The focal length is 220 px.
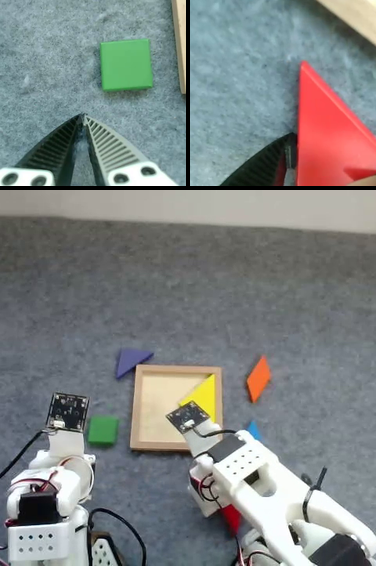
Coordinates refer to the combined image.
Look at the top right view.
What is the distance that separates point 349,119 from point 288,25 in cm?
4.5

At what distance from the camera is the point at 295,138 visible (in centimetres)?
10.5

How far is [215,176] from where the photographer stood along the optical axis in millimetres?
128

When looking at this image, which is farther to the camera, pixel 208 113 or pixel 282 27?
pixel 208 113

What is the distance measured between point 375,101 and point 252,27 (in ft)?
0.183

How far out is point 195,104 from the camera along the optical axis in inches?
3.95

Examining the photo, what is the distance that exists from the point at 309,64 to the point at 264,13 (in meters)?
0.023

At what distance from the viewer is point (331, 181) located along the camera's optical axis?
0.354ft

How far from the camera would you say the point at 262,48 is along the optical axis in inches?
3.19

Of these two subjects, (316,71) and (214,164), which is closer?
(316,71)

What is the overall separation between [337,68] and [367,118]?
2.9cm

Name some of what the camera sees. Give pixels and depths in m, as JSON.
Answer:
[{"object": "red triangle", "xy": [326, 133], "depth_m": 0.093}]

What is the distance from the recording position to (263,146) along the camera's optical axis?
110 mm

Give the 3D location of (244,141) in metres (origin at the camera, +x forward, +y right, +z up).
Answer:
(0.110, -0.019, -0.024)

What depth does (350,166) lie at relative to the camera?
0.100 meters

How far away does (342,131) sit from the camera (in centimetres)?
9.1

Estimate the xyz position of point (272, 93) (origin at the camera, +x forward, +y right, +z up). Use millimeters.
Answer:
(92, -4, 0)
